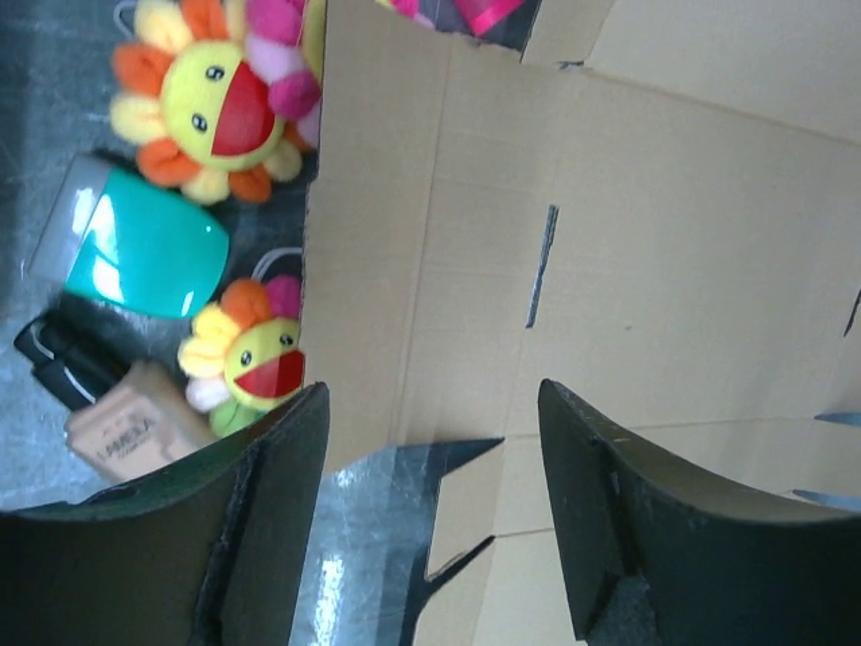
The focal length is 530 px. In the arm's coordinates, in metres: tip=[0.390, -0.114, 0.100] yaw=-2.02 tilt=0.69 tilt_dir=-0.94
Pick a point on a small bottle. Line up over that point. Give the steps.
Small bottle: at (128, 431)
Spot straight below the gripper: (368, 322)
Error right in the picture ≈ -0.089 m
Error up in the picture ≈ -0.025 m
Picture right, in the arm's axes = (cos(yaw), sin(yaw)) = (cos(-2.02), sin(-2.02)) = (-0.434, -0.901)
Picture up, in the arm's axes = (-sin(yaw), cos(yaw)) = (0.901, -0.434)
Move = error right · picture right + error up · picture up = -0.089 · (-0.434, -0.901) + (-0.025) · (0.901, -0.434) = (0.016, 0.091) m
New position = tip + move = (0.390, -0.114) + (0.016, 0.091) = (0.406, -0.023) m
Length of the move = √(0.016² + 0.091²) = 0.092 m
Lined up already (within 0.02 m)? 0.092 ≥ 0.02, so no
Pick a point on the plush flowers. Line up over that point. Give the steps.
Plush flowers: at (214, 109)
Spot straight below the gripper: (368, 322)
Error right in the picture ≈ -0.050 m
Error up in the picture ≈ 0.078 m
Picture right, in the arm's axes = (cos(yaw), sin(yaw)) = (cos(-2.02), sin(-2.02)) = (-0.434, -0.901)
Picture up, in the arm's axes = (-sin(yaw), cos(yaw)) = (0.901, -0.434)
Move = error right · picture right + error up · picture up = -0.050 · (-0.434, -0.901) + 0.078 · (0.901, -0.434) = (0.092, 0.011) m
New position = tip + move = (0.390, -0.114) + (0.092, 0.011) = (0.482, -0.103) m
Length of the move = √(0.092² + 0.011²) = 0.093 m
Lined up already (within 0.02 m)? 0.093 ≥ 0.02, so no
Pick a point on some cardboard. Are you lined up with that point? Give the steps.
Cardboard: at (647, 242)
Spot straight below the gripper: (368, 322)
Error right in the picture ≈ 0.152 m
Error up in the picture ≈ 0.023 m
Picture right, in the arm's axes = (cos(yaw), sin(yaw)) = (cos(-2.02), sin(-2.02)) = (-0.434, -0.901)
Picture up, in the arm's axes = (-sin(yaw), cos(yaw)) = (0.901, -0.434)
Move = error right · picture right + error up · picture up = 0.152 · (-0.434, -0.901) + 0.023 · (0.901, -0.434) = (-0.045, -0.147) m
New position = tip + move = (0.390, -0.114) + (-0.045, -0.147) = (0.345, -0.261) m
Length of the move = √((-0.045)² + (-0.147)²) = 0.154 m
Lined up (within 0.02 m)? 0.154 ≥ 0.02, so no
